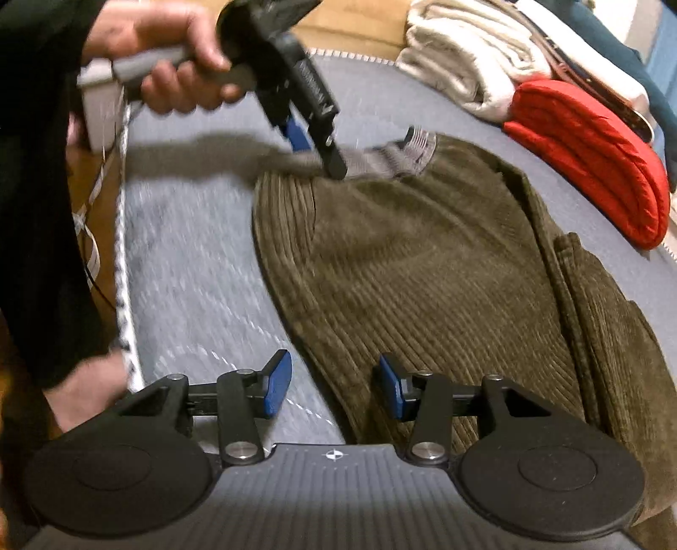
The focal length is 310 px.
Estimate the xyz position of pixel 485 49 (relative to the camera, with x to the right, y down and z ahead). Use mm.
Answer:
(495, -815, 770)

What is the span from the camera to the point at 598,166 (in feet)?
1.994

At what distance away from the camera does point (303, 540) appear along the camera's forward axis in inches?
1.41

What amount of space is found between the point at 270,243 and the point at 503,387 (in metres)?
0.179

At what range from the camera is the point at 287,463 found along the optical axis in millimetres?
54

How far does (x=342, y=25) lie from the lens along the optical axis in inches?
35.01

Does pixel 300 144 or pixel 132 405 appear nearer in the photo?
pixel 132 405

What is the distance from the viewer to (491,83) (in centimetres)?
77.5

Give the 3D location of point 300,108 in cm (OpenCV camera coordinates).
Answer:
(-3.2, -14.1, 22.1)

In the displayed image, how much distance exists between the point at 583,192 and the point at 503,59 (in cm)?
51.3

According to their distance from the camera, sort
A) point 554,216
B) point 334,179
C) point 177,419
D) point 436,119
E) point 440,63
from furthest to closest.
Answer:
point 440,63
point 436,119
point 554,216
point 334,179
point 177,419

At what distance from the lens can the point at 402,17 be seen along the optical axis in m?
0.927

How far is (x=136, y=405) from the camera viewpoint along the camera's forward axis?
0.072m

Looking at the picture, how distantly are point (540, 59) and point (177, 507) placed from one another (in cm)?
120.1

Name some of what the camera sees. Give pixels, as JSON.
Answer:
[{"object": "pants", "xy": [423, 275]}, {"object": "waistband", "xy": [401, 158]}]

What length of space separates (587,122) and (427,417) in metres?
0.950

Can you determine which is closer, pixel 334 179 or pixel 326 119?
pixel 326 119

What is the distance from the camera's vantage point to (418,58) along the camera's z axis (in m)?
0.949
